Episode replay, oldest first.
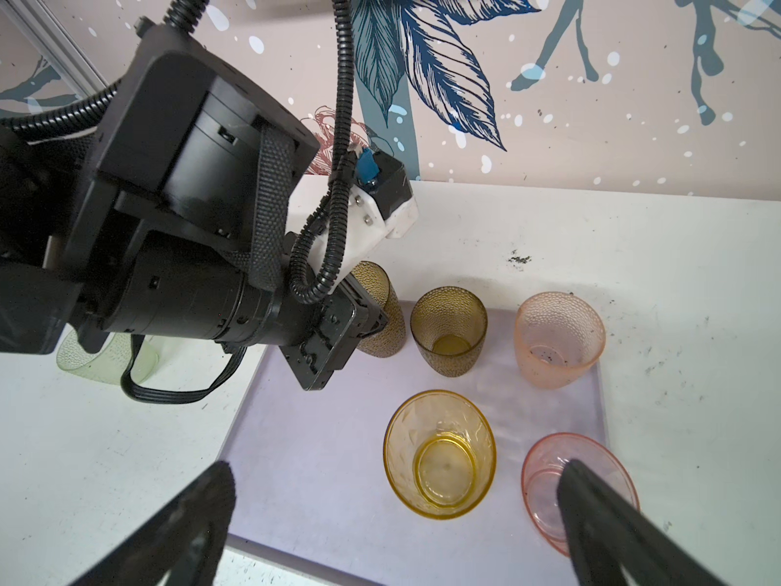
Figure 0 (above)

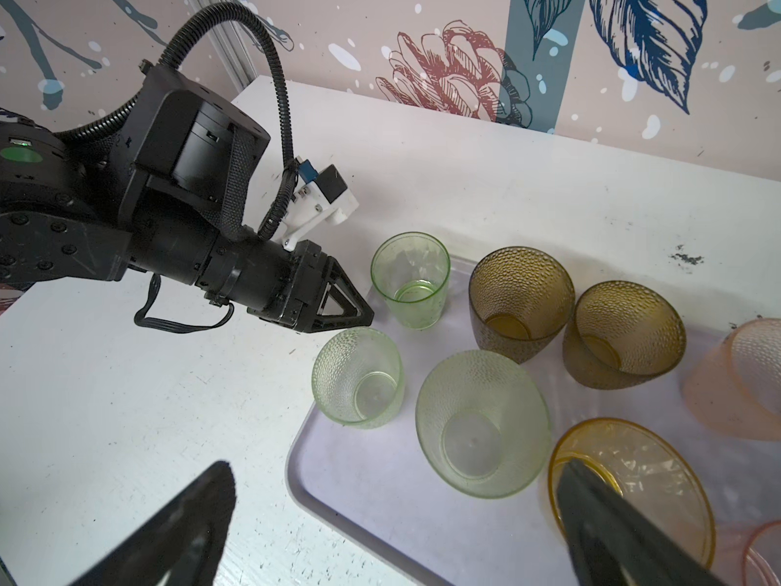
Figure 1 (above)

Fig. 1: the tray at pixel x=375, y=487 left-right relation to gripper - Left.
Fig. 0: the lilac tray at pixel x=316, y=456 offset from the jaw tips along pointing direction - 6.8 in.
